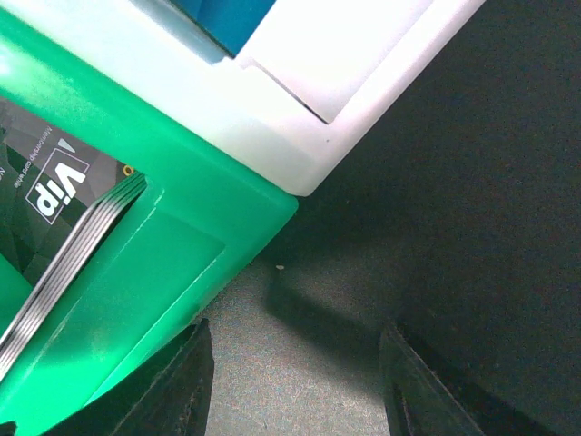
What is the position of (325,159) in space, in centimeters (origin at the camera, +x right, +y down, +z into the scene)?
(0.7, -1.1, 6.7)

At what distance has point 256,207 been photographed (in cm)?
7.0

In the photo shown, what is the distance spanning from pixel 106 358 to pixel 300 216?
6.2cm

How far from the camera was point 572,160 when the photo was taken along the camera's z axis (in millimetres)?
79

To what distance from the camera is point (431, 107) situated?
90 millimetres

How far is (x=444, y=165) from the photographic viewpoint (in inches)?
3.50

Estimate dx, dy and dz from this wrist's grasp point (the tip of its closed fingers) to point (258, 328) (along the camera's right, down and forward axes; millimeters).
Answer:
(-12, 1, 16)

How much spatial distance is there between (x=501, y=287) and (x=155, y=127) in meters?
0.084

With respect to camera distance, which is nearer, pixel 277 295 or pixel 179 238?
pixel 179 238

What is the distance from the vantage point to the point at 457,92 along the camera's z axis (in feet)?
0.286

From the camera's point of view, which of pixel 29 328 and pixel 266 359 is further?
pixel 266 359

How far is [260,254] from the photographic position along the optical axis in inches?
4.35

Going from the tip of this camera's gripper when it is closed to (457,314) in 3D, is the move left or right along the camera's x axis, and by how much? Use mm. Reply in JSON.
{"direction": "right", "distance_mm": 40}

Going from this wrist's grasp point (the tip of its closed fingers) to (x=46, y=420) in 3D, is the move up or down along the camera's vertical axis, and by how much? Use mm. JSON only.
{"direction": "down", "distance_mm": 19}

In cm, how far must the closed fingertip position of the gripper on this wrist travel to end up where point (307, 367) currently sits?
1.5

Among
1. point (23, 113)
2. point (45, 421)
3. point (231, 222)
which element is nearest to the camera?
point (231, 222)

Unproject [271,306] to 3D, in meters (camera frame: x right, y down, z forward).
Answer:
(-0.005, 0.027, 0.110)

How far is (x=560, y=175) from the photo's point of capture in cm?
8.0

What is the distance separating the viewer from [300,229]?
10.5cm

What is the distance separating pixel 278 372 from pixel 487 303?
0.207 feet

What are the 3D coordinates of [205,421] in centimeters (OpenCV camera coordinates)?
(-2.0, 5.0, 8.7)

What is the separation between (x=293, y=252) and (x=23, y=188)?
106 mm

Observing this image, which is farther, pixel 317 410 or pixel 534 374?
pixel 317 410

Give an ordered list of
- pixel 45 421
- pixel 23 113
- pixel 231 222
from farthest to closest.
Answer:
pixel 23 113 > pixel 45 421 > pixel 231 222

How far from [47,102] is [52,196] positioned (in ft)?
0.305

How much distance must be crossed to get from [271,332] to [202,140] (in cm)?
7.0

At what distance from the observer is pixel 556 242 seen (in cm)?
8.1
